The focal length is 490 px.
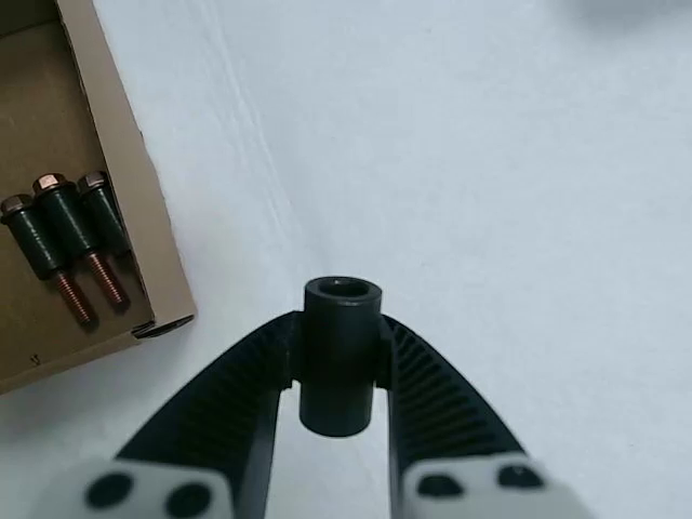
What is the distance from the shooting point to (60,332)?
0.843ft

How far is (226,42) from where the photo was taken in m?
0.252

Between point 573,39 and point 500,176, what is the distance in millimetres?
77

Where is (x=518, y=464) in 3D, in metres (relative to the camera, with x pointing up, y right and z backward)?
(-0.034, 0.027, -0.081)

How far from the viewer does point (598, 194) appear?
0.801ft

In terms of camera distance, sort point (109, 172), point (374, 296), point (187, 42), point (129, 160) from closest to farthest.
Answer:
point (374, 296), point (109, 172), point (129, 160), point (187, 42)

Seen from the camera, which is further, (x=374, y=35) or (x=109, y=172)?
(x=374, y=35)

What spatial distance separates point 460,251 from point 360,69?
0.346 ft

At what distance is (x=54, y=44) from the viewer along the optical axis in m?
0.253

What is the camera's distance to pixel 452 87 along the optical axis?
0.811ft

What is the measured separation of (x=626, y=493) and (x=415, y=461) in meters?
0.220

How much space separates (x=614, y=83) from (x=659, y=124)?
1.18 inches

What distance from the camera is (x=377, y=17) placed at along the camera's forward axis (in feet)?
0.816

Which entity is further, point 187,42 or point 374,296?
point 187,42

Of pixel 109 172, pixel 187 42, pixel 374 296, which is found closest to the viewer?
pixel 374 296

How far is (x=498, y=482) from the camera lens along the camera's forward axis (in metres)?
0.077

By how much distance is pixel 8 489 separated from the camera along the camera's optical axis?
257 mm

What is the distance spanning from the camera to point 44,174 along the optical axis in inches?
9.50

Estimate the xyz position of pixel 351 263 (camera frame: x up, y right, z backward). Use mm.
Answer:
(-2, -2, -249)

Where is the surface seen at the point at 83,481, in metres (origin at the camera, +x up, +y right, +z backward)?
(-0.033, -0.041, -0.073)

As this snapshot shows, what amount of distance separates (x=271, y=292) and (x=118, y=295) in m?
0.077

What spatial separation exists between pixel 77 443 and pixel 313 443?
12.4cm
